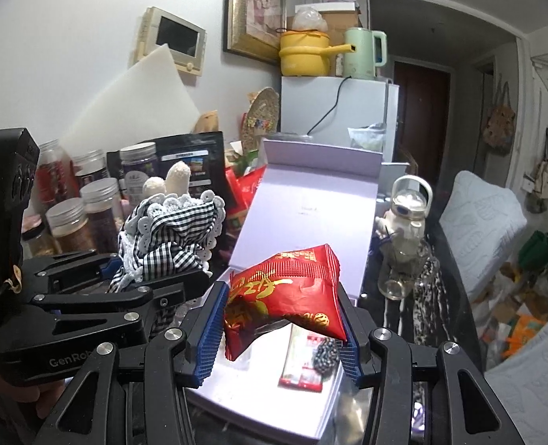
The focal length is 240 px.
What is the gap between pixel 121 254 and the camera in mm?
141

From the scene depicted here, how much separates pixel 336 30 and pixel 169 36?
860 millimetres

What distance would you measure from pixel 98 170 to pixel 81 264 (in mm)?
254

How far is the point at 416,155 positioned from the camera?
3234mm

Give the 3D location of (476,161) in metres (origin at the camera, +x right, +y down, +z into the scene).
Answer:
(2.456, -0.742, 2.118)

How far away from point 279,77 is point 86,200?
3.749 feet

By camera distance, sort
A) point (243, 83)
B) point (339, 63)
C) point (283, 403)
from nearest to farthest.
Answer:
point (283, 403), point (243, 83), point (339, 63)

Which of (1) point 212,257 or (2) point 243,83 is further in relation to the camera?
(2) point 243,83

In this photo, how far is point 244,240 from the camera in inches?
16.83

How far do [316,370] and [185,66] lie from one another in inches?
28.49

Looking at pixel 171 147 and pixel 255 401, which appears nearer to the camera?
pixel 255 401

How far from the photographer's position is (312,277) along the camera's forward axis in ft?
0.327

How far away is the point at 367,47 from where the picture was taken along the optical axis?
30.23 inches

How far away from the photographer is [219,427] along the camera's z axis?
0.211m

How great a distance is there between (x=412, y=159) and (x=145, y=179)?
1090mm

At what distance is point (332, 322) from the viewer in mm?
82

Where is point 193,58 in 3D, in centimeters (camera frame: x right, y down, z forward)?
(-22.6, -45.3, 53.4)

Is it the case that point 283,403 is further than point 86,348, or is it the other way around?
point 283,403

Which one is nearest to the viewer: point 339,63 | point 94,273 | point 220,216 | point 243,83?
point 94,273

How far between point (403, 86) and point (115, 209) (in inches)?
156.94

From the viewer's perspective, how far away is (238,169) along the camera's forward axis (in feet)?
2.361

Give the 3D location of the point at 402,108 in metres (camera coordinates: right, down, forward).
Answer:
(1.976, -1.763, 3.064)

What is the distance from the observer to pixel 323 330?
0.266 ft
